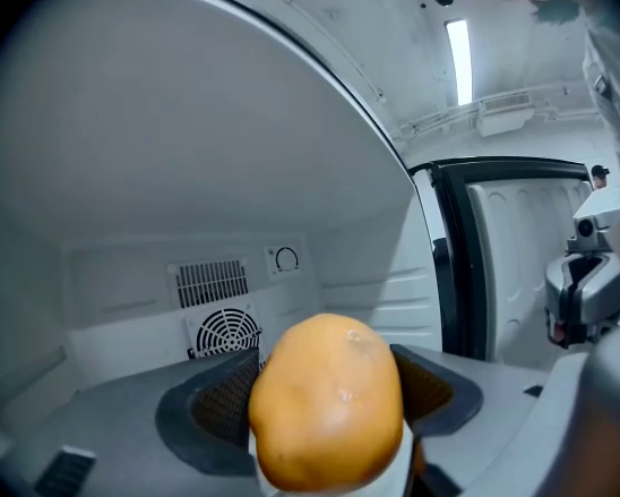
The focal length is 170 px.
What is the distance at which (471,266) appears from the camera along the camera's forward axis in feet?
0.519

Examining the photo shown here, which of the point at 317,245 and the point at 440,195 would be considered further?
the point at 317,245

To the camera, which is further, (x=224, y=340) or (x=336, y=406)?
(x=224, y=340)

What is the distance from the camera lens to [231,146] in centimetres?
8.4

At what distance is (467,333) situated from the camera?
15.6cm

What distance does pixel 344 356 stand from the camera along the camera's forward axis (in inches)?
2.49

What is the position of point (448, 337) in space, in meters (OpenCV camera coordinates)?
(0.193, 0.123, 0.175)

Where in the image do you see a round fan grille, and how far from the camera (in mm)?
(225, 332), 193 mm

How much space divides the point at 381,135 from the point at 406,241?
0.152 meters

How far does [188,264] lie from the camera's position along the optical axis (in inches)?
7.33

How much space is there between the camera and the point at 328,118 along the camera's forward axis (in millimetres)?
80

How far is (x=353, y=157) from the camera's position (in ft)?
0.389

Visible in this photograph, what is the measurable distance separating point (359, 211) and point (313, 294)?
0.178 meters

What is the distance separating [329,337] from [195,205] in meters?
0.145

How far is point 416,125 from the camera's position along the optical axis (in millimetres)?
2478

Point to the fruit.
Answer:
(326, 404)

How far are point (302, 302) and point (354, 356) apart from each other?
0.786 ft

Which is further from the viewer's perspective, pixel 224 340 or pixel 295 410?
pixel 224 340

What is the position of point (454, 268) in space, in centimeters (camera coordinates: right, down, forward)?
(18.3, 2.3, 17.4)
